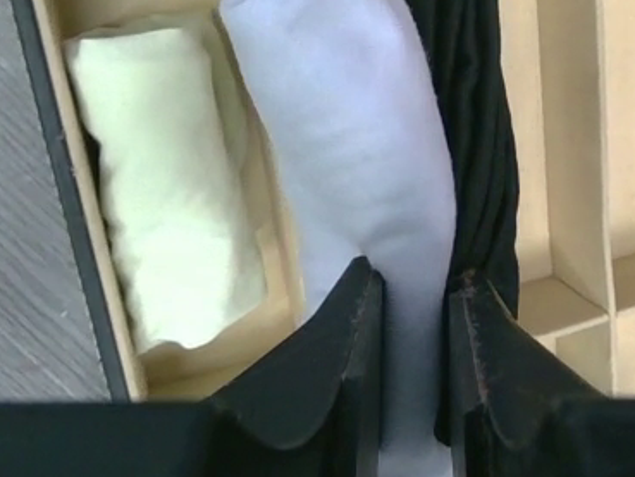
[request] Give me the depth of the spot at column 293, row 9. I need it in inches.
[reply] Its depth is about 5.1 in.
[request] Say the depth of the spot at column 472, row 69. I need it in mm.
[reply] Close to 148 mm.
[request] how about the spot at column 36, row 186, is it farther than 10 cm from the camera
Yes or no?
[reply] yes
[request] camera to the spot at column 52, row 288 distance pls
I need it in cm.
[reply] Somewhere near 27.8 cm.
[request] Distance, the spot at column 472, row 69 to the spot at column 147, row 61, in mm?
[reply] Best guess: 102 mm.
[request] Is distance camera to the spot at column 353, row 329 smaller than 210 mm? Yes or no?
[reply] yes
